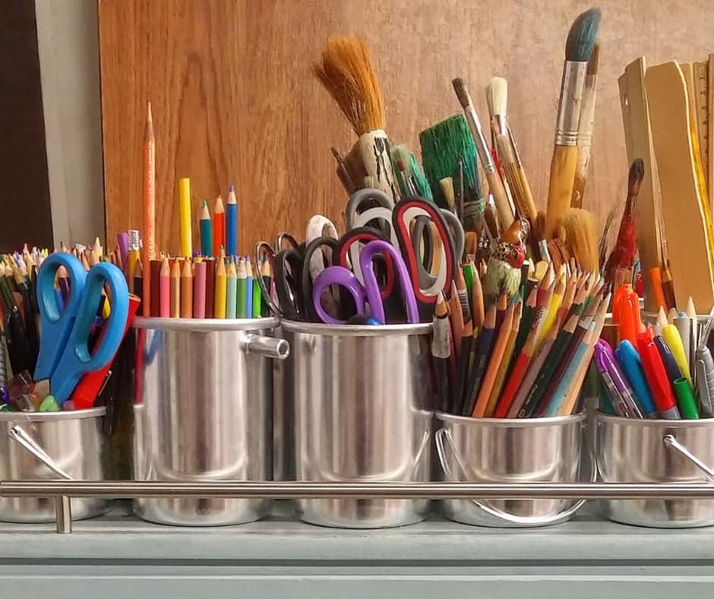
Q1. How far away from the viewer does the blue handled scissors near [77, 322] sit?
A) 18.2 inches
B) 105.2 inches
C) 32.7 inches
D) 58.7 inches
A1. C

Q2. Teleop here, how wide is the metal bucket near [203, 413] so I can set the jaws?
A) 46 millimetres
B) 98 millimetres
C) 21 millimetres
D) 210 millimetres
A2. B

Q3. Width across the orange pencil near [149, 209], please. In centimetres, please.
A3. 0.8 centimetres

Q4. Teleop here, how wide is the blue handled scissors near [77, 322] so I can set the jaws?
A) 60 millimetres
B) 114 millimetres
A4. A

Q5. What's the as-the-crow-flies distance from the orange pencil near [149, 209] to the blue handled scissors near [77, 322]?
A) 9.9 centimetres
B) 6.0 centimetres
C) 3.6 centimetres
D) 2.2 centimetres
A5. A

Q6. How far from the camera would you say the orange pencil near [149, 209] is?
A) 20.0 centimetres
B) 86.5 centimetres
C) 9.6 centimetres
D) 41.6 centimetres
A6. B

